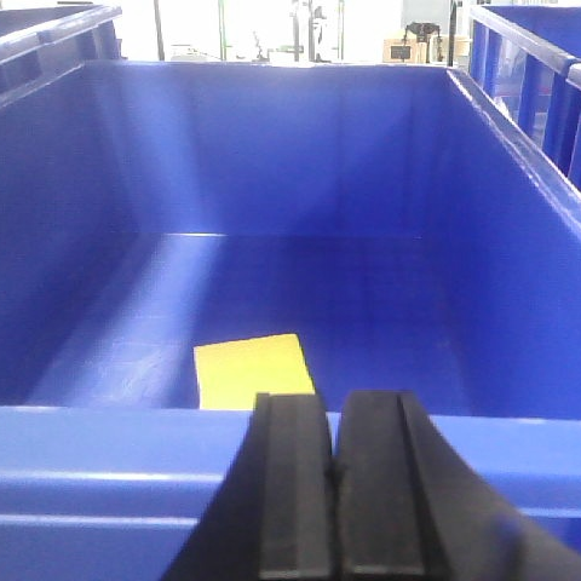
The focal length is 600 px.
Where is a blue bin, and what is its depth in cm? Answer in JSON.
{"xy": [170, 208], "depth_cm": 58.9}
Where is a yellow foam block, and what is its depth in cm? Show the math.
Pixel: (236, 369)
Edge pixels: (199, 381), (306, 366)
Span in the image = sqrt((306 - 199)^2 + (381 - 366)^2) = 108 px
Physical span: about 5.7 cm
Distance from the camera = focal length * physical span / span in the image = 600 * 5.7 / 108 = 31.7 cm
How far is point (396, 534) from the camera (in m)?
0.075
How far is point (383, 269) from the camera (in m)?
0.546
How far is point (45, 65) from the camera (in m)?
0.522
